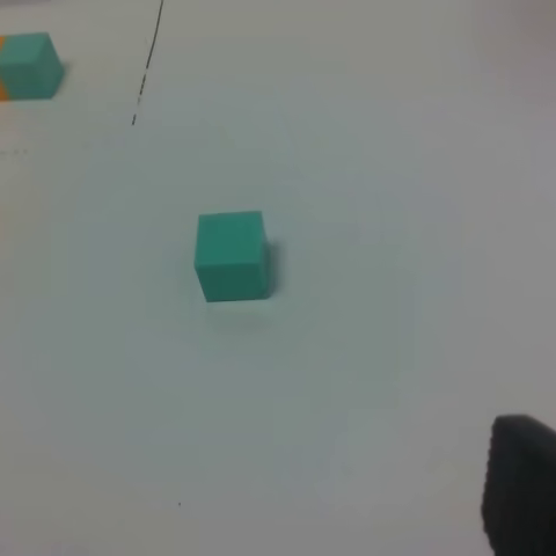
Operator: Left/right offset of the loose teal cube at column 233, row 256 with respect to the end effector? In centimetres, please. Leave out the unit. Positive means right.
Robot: 1.8
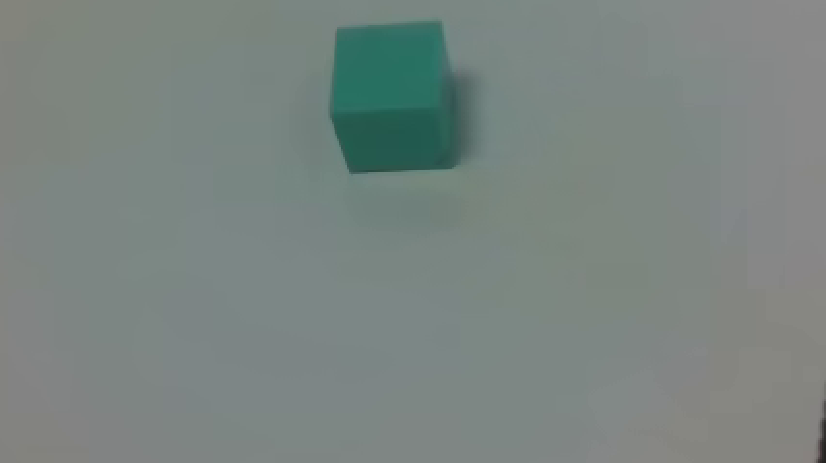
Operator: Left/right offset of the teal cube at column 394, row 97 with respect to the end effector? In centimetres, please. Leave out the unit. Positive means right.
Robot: 1.8
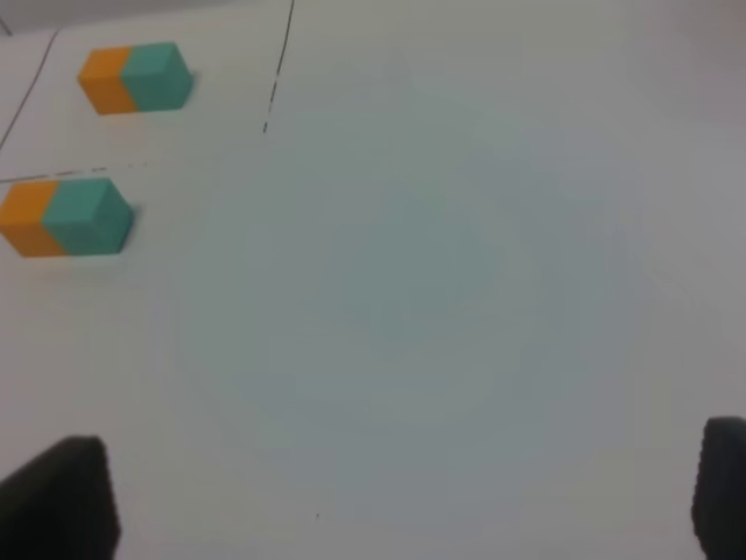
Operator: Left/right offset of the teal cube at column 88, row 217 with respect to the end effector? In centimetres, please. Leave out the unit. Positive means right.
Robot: -19.2
